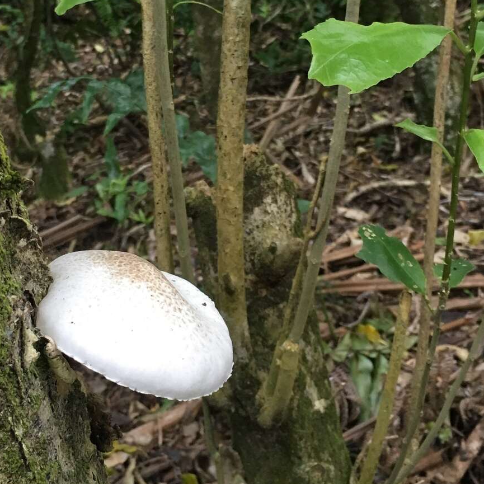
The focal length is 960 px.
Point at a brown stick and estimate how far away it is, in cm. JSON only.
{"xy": [450, 20], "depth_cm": 69.0}
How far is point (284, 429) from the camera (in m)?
0.714
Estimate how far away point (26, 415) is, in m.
0.503
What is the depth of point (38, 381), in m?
0.520
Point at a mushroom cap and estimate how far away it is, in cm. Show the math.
Position in the image: (136, 323)
Endpoints: (51, 285), (229, 371)
Apparent size = sqrt((229 - 51)^2 + (371 - 285)^2) = 198 px
Actual size ≈ 11.8 cm
Distance from the camera = focal length * actual size / apparent size = 960 * 11.8 / 198 = 57.2 cm
